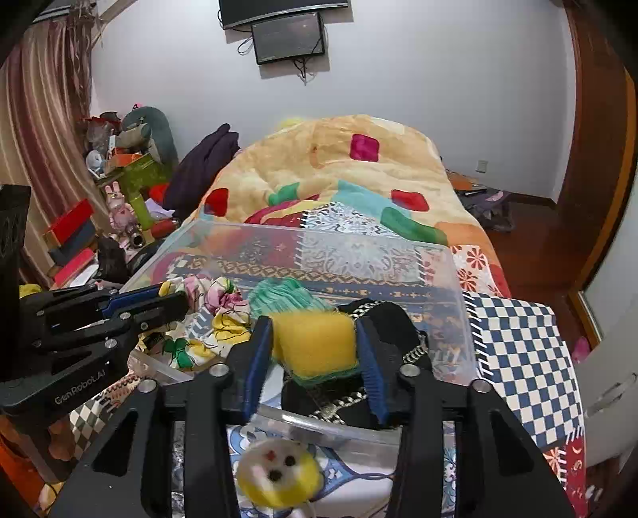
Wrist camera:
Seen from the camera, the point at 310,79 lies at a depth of 1.16 metres.
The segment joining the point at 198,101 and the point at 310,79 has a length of 0.75 metres.
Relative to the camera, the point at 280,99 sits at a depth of 1.26 metres.
